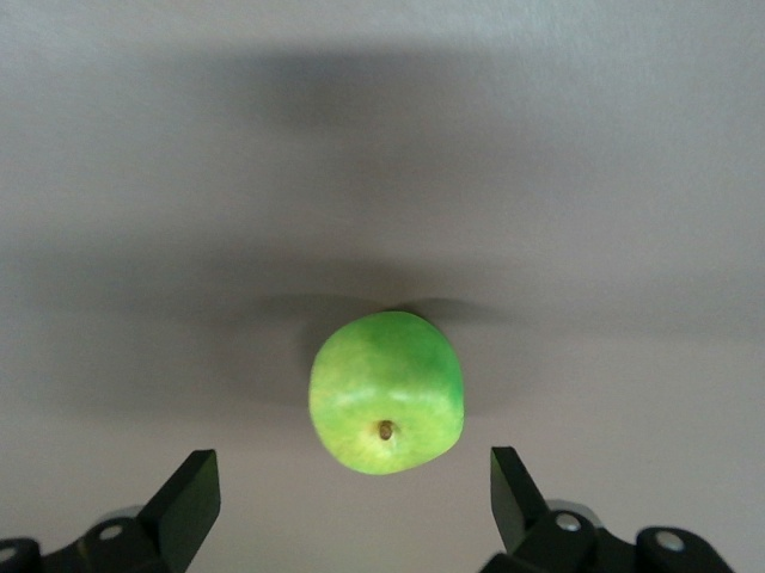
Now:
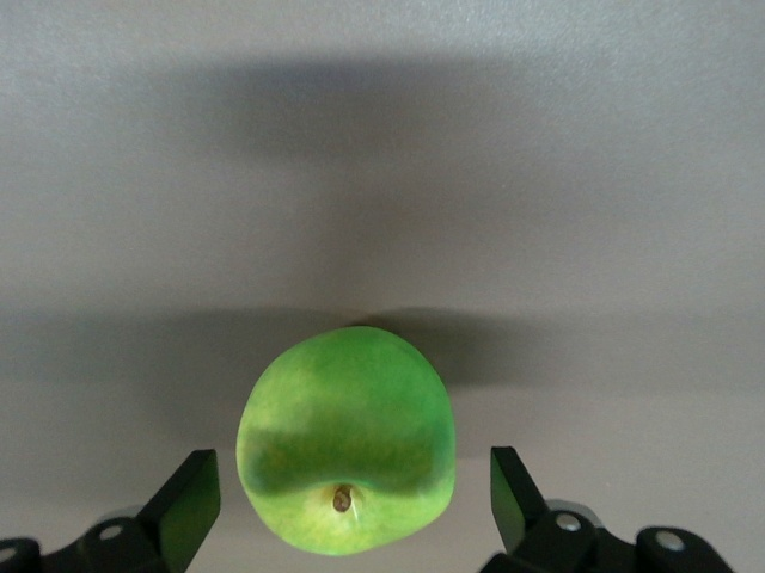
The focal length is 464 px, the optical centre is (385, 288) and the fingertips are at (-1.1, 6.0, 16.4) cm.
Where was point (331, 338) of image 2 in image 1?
[378, 319]
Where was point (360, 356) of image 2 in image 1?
[401, 332]
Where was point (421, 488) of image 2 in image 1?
[441, 424]
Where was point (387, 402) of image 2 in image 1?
[421, 364]
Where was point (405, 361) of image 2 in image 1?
[431, 337]
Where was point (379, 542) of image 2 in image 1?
[409, 464]
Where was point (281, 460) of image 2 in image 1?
[346, 401]
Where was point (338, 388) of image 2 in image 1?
[389, 353]
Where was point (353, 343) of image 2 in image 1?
[394, 322]
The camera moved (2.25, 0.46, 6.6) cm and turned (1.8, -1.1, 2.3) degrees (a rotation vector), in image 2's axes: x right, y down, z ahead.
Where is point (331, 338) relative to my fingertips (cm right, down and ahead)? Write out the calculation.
Match in image 1: (378, 319)
Lens distortion: small
With the camera's turn undone = (378, 319) rotated by (-1.8, 1.1, -2.3) degrees = (388, 334)
Parallax in x = 388 − 331 = 57 px
Pixels from centre = 388 − 385 = 3 px
Depth = (focal length × move right − pixels from centre × move ahead) ÷ parallax = (464 × 2.25 − 3 × 6.6) ÷ 57 = (1044 − 19.8) ÷ 57 = 1024.2 ÷ 57 = 18.0 cm
Right of the camera = (x − centre x) × depth ÷ focal length = (331 − 385) × 18.0 ÷ 464 = -2.1 cm
Down from the camera = (y − centre y) × depth ÷ focal length = (338 − 288) × 18.0 ÷ 464 = 1.9 cm
From the fingertips = (right, down, depth) − fingertips = (-2.1, 1.9, 18.0) − (-1.1, 6.0, 16.4) = (-1.0, -4.1, 1.6) cm
Would closing now pinch that exact spot? no
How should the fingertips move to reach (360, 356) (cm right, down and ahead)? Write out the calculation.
Match in image 1: (401, 332)
Lens distortion: small
With the camera's turn undone = (401, 332) rotated by (-1.8, 1.1, -2.3) degrees = (412, 346)
Parallax in x = 412 − 360 = 52 px
Pixels from centre = 412 − 385 = 27 px
Depth = (focal length × move right − pixels from centre × move ahead) ÷ parallax = (464 × 2.25 − 27 × 6.6) ÷ 52 = (1044 − 178.2) ÷ 52 = 865.8 ÷ 52 = 16.6 cm
Right of the camera = (x − centre x) × depth ÷ focal length = (360 − 385) × 16.6 ÷ 464 = -0.9 cm
Down from the camera = (y − centre y) × depth ÷ focal length = (356 − 288) × 16.6 ÷ 464 = 2.4 cm
From the fingertips = (right, down, depth) − fingertips = (-0.9, 2.4, 16.6) − (-1.1, 6.0, 16.4) = (0.2, -3.6, 0.2) cm
Would closing now pinch that exact spot? no
